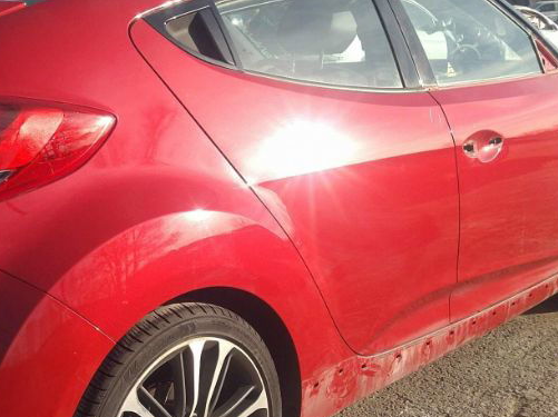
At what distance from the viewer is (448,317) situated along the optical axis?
10.7 feet

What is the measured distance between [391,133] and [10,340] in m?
1.46

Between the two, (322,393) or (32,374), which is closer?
(32,374)

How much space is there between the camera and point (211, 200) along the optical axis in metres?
2.29

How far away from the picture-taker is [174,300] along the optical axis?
223 cm

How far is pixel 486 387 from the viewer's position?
3.66 metres

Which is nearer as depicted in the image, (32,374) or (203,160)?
(32,374)

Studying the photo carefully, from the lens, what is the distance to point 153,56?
2.35m

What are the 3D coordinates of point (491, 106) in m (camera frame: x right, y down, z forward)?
(0.74, -0.35, 3.40)

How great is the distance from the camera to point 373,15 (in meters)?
3.16

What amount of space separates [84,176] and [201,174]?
1.10 ft

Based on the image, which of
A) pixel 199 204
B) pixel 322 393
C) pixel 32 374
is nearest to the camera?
pixel 32 374

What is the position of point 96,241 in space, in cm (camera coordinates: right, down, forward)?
(-40, 7, 201)

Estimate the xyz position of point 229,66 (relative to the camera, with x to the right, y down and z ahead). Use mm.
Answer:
(-133, -379, 2540)

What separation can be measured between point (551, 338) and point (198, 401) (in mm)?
2336

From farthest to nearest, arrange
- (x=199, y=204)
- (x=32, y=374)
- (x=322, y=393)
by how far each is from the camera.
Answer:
1. (x=322, y=393)
2. (x=199, y=204)
3. (x=32, y=374)

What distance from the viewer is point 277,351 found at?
260 centimetres

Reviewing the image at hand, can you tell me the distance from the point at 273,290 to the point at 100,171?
1.98ft

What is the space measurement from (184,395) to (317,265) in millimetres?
564

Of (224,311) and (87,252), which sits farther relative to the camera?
(224,311)

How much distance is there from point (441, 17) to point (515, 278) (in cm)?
101

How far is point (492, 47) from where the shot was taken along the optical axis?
371cm

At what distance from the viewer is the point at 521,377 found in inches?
148
